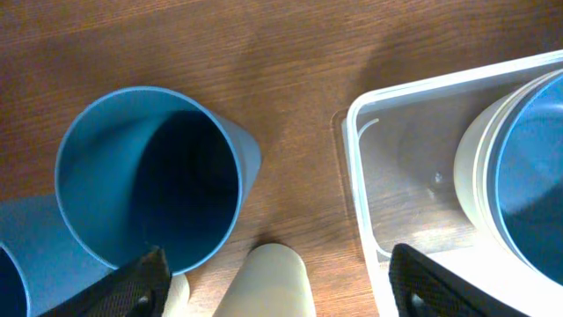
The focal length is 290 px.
[INFO] Euclidean the spot at pixel x=91, y=215–the blue cup at x=150, y=177: 2.6 inches.
[INFO] cream cup position in the image: x=268, y=286
[INFO] camera range to the spot at pixel x=84, y=262: 7.1 inches.
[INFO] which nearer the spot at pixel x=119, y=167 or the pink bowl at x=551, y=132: Pink bowl not found.
[INFO] sensor-to-spot at pixel x=526, y=211 distance: 10.1 inches.
